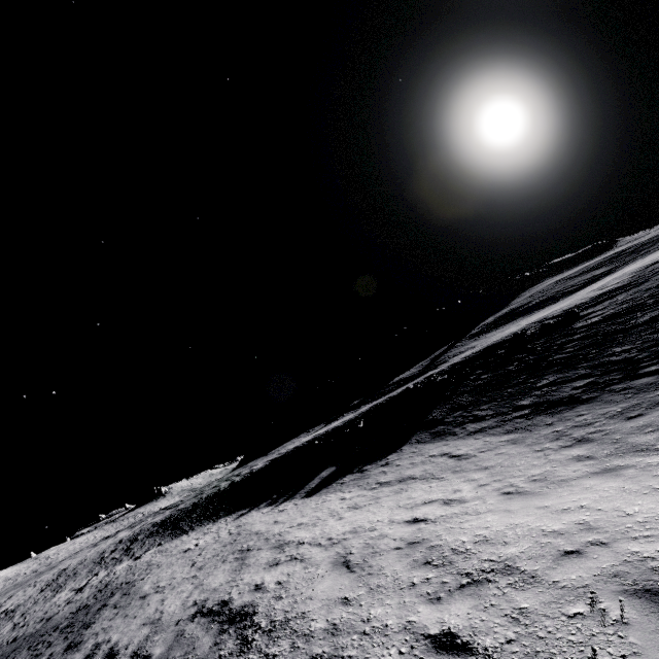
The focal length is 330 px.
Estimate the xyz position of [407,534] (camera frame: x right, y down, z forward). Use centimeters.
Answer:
(172, 456, 731)

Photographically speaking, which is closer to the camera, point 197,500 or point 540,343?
point 540,343

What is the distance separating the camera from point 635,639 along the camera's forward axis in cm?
299

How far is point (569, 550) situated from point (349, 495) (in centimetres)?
959

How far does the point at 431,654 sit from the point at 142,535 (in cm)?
2940

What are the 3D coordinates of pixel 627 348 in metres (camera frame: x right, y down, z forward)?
(11.27, 0.72, 12.45)

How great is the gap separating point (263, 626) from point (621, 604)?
18.9ft

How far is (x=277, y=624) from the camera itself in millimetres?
6012

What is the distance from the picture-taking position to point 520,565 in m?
4.66

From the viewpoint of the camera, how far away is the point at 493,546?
17.8ft

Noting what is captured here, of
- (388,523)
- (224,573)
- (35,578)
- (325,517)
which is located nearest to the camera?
(388,523)

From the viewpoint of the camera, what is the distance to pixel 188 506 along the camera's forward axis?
2728 centimetres

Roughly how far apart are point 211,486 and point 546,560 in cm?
3983

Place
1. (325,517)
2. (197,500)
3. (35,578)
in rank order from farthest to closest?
1. (35,578)
2. (197,500)
3. (325,517)

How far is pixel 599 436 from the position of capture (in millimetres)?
8195

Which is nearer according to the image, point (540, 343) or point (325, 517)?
point (325, 517)

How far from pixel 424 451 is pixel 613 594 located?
35.1 ft

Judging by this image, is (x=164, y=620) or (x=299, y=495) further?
(x=299, y=495)

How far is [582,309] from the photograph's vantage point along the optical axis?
21797 millimetres

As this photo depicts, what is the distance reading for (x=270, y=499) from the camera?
19.8m

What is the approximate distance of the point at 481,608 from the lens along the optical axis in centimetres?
421

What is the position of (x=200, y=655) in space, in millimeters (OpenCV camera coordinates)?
(-2427, 6120, 6188)

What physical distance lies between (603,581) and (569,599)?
46 cm
